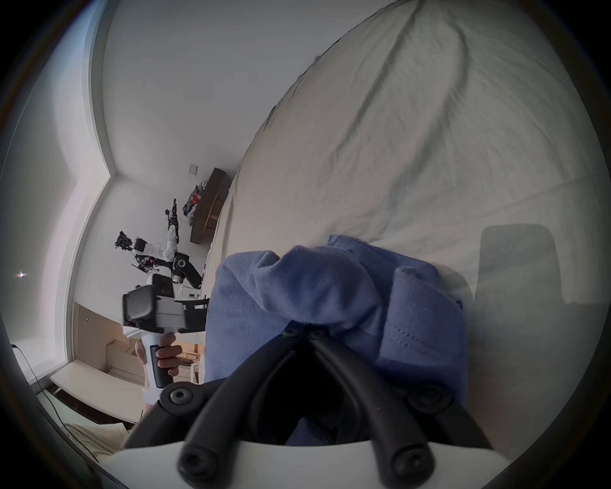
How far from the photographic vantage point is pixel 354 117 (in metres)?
0.18

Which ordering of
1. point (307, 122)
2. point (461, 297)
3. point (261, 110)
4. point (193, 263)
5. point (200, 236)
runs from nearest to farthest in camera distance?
point (461, 297) < point (307, 122) < point (261, 110) < point (200, 236) < point (193, 263)

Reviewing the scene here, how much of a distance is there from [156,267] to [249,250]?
176.8cm

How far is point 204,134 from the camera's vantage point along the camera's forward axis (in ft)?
4.16

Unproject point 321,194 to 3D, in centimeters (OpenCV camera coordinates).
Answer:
(1.7, -5.5, 19.1)

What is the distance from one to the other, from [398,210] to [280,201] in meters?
0.22

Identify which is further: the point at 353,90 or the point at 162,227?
the point at 162,227

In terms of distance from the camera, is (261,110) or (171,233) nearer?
(261,110)

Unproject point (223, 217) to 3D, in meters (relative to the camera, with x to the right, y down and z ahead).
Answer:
(-0.480, -0.161, 0.985)

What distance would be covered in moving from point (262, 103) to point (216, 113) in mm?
399

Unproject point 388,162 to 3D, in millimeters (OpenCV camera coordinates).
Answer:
(65, -65, 124)

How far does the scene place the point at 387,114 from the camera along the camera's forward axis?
0.14m

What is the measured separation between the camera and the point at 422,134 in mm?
100

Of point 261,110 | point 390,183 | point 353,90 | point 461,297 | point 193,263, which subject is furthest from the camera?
point 193,263

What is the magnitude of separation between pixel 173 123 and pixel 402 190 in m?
1.93

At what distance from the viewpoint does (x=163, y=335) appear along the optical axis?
194 millimetres

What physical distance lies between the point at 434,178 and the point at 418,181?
0.038 ft

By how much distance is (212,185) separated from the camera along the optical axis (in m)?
1.63

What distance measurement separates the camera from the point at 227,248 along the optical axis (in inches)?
21.53

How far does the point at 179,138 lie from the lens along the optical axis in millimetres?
1268

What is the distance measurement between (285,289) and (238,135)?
5.454 ft

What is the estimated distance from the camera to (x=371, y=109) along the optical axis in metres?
0.16

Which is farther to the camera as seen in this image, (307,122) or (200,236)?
(200,236)
